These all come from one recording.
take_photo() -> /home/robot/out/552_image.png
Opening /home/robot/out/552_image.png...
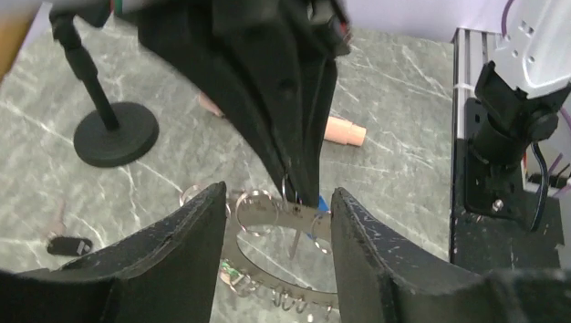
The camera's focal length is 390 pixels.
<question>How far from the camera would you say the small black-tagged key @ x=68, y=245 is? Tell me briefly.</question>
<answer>44.5 centimetres or so.</answer>
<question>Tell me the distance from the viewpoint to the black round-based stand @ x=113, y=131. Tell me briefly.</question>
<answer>Around 53.0 centimetres.</answer>
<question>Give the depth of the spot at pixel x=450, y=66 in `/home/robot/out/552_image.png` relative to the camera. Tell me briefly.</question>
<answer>64.0 centimetres from the camera.</answer>
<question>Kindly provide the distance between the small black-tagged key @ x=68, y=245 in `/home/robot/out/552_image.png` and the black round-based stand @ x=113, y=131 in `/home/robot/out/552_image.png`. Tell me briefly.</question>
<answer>Roughly 15.9 centimetres in a straight line.</answer>
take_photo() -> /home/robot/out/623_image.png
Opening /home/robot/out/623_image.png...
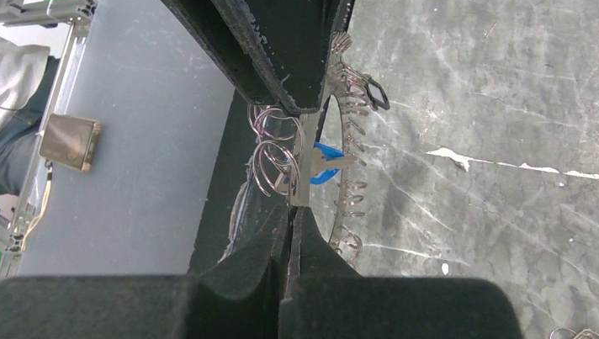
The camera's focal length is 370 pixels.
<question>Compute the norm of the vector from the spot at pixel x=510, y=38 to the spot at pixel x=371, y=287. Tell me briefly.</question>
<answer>Estimated: 30.7 centimetres.</answer>
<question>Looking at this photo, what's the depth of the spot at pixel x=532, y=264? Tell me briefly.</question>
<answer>Roughly 24.0 centimetres.</answer>
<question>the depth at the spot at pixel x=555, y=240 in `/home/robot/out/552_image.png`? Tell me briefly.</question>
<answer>44.4 centimetres or so.</answer>
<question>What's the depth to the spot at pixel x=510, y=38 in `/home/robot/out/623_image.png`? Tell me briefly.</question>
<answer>Roughly 27.3 centimetres.</answer>
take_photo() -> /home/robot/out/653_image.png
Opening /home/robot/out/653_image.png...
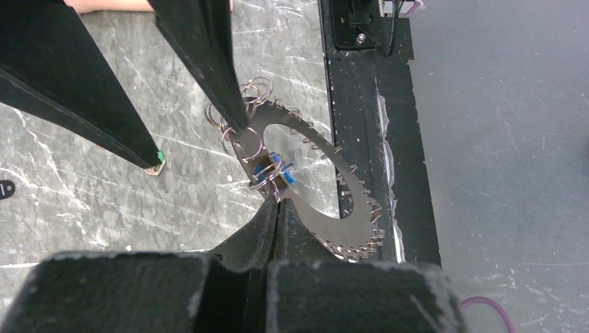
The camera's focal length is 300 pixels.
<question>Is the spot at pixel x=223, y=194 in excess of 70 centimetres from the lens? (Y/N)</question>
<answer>N.</answer>
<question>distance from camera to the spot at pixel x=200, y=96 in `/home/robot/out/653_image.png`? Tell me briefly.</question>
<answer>Estimated at 39.1 centimetres.</answer>
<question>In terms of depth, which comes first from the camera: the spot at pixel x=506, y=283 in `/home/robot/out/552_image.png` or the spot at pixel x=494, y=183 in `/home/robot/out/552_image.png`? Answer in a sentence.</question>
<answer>It looks like the spot at pixel x=506, y=283 in `/home/robot/out/552_image.png` is nearer.</answer>
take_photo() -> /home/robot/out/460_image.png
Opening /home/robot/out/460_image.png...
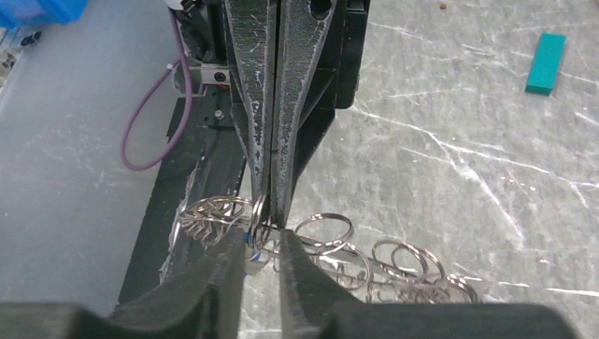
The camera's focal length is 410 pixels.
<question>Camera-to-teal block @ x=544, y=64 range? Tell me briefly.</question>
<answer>Roughly 47.7 centimetres.</answer>
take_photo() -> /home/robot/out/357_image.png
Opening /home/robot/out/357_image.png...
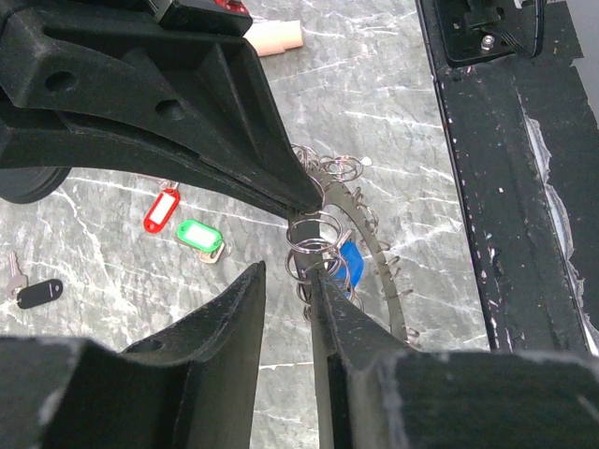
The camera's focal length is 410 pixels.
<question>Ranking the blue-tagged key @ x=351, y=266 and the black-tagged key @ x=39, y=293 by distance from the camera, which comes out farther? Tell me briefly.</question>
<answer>Probably the black-tagged key.</answer>
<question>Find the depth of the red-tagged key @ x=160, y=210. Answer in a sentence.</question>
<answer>Its depth is about 40.3 centimetres.</answer>
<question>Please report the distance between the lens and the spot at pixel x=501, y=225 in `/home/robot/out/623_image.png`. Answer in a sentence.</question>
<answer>The camera is 25.4 centimetres from the spot at pixel x=501, y=225 in `/home/robot/out/623_image.png`.</answer>
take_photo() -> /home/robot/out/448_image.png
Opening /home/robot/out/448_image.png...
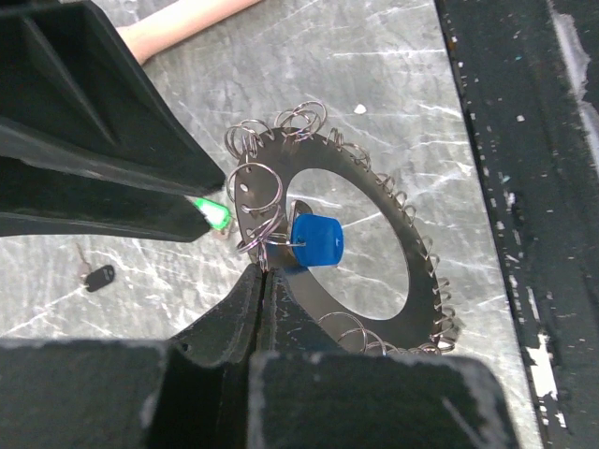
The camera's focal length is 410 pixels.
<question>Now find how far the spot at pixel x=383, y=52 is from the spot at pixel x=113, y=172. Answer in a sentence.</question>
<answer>They're about 27.1 centimetres apart.</answer>
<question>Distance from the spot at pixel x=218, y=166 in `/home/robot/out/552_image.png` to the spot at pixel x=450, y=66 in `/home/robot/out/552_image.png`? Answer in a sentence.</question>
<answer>It comes to 41.5 centimetres.</answer>
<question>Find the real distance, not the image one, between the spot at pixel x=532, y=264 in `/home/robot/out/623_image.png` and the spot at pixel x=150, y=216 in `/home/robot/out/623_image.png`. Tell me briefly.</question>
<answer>roughly 39.9 centimetres</answer>
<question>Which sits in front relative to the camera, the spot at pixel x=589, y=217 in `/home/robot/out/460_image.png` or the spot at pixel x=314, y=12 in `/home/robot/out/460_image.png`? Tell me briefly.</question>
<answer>the spot at pixel x=314, y=12 in `/home/robot/out/460_image.png`</answer>
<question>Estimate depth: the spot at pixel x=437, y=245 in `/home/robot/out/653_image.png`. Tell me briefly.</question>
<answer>Approximately 37.5 centimetres.</answer>
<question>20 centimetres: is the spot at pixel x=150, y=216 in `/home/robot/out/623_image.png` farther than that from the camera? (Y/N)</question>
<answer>Y.</answer>
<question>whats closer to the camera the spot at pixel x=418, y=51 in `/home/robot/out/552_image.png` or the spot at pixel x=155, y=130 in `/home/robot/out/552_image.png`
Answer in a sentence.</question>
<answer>The spot at pixel x=155, y=130 in `/home/robot/out/552_image.png` is closest.</answer>
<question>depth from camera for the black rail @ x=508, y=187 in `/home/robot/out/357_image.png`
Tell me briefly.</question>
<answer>33.3 centimetres or so.</answer>
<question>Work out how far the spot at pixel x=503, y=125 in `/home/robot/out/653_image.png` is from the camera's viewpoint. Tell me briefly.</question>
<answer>Roughly 41.3 centimetres.</answer>
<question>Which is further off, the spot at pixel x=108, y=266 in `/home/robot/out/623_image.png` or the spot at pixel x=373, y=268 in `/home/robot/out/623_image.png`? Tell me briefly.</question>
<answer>The spot at pixel x=108, y=266 in `/home/robot/out/623_image.png`.</answer>
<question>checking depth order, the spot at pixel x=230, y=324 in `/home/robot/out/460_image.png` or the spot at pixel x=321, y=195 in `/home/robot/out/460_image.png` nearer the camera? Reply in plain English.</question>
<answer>The spot at pixel x=230, y=324 in `/home/robot/out/460_image.png`, by the look of it.</answer>
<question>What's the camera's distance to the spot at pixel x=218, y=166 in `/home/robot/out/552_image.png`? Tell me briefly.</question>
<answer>51.5 centimetres or so.</answer>
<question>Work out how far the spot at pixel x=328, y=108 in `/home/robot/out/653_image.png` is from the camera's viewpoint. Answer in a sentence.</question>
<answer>I'd say 40.1 centimetres.</answer>
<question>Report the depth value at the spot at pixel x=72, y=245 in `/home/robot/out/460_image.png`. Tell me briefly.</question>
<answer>51.7 centimetres from the camera.</answer>
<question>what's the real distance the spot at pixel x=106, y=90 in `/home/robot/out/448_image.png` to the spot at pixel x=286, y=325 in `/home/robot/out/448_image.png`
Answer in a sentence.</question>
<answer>It comes to 10.5 centimetres.</answer>
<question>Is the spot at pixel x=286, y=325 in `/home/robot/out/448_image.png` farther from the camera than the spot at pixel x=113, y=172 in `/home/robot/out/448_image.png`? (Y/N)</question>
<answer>N.</answer>
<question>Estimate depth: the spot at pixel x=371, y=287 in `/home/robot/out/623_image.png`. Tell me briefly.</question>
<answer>Estimated at 3.3 centimetres.</answer>
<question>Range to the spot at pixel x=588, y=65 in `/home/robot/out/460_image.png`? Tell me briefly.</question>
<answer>47.7 centimetres from the camera.</answer>
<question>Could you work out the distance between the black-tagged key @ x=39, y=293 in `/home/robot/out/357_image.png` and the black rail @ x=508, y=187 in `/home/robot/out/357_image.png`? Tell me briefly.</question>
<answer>About 45.4 centimetres, straight-line.</answer>
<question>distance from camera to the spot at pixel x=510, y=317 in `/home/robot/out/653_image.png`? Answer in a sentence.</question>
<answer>I'd say 36.7 centimetres.</answer>
